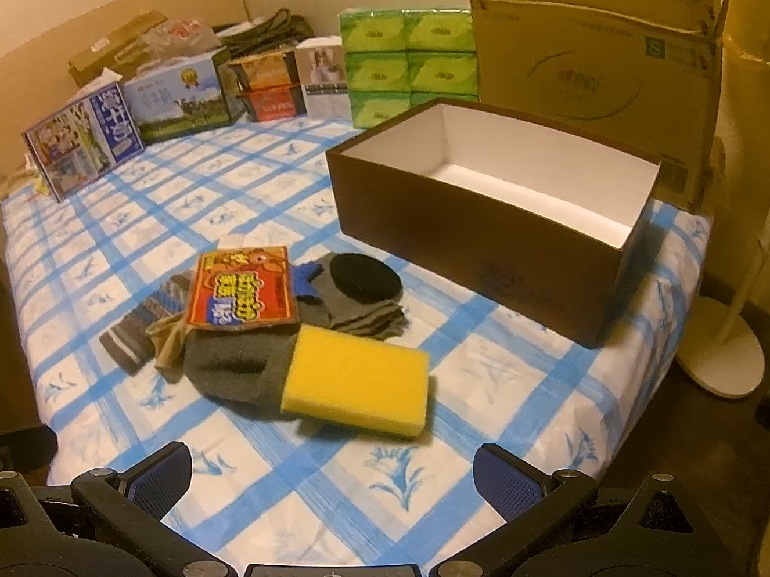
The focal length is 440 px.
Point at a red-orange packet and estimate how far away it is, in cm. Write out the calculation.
Position in the image: (241, 288)
Opposite edges: (190, 294), (290, 283)
Size in the image = sqrt((290 - 190)^2 + (294 - 283)^2) = 101 px
Physical size: about 10.7 cm
Depth = focal length * physical size / size in the image = 440 * 10.7 / 101 = 46.6 cm
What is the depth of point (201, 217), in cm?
66.3
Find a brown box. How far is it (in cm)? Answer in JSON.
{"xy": [525, 243], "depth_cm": 35.0}
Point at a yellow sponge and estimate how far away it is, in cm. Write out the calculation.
Position in the image: (348, 379)
Opposite edges: (290, 367), (427, 395)
Size in the image = sqrt((427 - 290)^2 + (395 - 367)^2) = 140 px
Physical size: about 10.9 cm
Depth = focal length * physical size / size in the image = 440 * 10.9 / 140 = 34.3 cm
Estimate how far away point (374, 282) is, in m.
0.450
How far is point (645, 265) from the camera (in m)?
0.412
